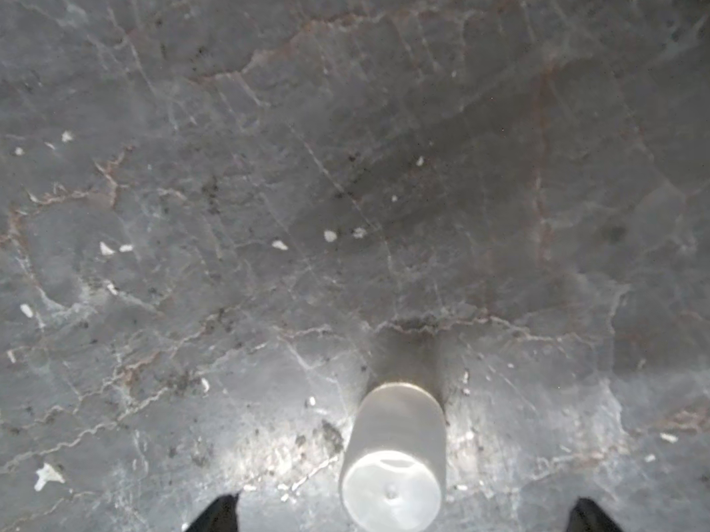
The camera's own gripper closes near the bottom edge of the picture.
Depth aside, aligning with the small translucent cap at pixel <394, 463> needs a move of 1 millimetre left and 4 millimetres up.
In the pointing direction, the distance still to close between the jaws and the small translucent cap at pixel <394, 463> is 10 millimetres.
